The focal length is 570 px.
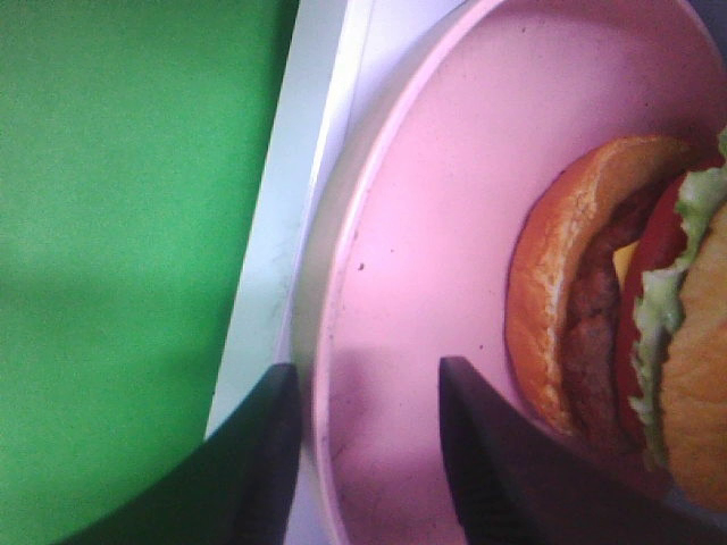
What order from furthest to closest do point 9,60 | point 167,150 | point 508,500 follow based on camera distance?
point 167,150 > point 9,60 > point 508,500

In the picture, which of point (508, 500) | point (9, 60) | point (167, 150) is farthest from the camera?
point (167, 150)

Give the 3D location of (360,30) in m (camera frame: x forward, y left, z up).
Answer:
(0.138, 0.001, 0.054)

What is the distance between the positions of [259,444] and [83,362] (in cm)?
9.9

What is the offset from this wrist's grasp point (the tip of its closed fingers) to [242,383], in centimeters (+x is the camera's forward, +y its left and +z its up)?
(3.1, 3.2, -0.4)

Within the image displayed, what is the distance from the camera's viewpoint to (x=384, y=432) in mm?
163

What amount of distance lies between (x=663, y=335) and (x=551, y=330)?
0.114 ft

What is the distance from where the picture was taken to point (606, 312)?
6.64 inches

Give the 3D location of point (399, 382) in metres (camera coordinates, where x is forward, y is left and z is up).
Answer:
(0.166, -0.010, -0.038)

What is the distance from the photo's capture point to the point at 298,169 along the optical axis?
14.0 centimetres

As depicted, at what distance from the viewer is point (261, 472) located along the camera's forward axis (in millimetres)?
81

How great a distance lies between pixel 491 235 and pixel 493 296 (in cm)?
2.2

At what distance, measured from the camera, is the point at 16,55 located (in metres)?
0.14

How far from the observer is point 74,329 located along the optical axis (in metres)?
0.16

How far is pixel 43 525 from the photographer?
0.16 m

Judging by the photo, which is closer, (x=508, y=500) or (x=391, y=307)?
(x=508, y=500)

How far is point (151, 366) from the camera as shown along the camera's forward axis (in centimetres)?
17.2

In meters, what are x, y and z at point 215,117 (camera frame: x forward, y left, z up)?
(0.175, 0.046, 0.041)

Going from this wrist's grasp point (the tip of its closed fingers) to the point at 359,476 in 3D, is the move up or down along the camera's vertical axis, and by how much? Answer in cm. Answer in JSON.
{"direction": "down", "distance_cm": 2.9}

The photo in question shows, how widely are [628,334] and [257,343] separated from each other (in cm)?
10.2

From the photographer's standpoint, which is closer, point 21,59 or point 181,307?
point 21,59

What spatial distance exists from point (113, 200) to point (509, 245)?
0.12 meters

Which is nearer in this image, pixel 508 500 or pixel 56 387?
pixel 508 500

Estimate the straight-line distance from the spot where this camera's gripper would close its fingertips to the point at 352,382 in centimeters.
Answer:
3.2

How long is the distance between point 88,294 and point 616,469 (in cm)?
18.2

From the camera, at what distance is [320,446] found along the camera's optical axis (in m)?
0.11

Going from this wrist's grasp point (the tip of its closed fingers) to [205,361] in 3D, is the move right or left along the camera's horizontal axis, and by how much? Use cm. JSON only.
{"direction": "left", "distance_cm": 5.1}
